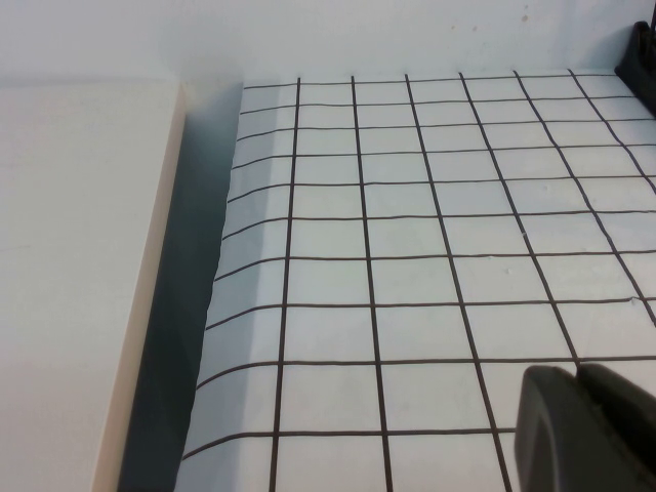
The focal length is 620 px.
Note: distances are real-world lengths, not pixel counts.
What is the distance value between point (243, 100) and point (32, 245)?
249 mm

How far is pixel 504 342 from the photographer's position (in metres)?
0.36

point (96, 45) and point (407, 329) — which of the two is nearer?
point (407, 329)

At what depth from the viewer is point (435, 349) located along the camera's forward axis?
1.181 feet

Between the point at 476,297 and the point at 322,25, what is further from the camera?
the point at 322,25

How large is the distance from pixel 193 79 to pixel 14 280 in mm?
287

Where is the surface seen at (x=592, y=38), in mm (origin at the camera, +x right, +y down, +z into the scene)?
(255, -208, 611)

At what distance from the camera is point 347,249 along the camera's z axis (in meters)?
0.42

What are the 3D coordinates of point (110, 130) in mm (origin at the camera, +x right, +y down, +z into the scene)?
(-183, -101, 522)

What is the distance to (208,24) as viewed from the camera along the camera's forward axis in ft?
1.84

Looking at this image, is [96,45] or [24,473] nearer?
[24,473]

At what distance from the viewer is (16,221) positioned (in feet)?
1.40

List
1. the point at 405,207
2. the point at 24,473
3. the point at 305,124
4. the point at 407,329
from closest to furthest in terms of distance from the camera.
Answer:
the point at 24,473 → the point at 407,329 → the point at 405,207 → the point at 305,124

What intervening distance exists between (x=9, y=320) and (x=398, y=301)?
0.744 feet

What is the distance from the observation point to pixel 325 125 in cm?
54.5

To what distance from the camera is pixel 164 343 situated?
0.51 metres

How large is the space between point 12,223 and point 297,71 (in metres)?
0.30

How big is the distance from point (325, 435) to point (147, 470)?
13.5 centimetres

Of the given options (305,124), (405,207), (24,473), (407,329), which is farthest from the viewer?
(305,124)

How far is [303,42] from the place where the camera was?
582mm

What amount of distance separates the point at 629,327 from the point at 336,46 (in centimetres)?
36.2

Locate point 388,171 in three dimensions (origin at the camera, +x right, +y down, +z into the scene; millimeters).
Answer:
(46, -64, 494)

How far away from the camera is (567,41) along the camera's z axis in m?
0.61
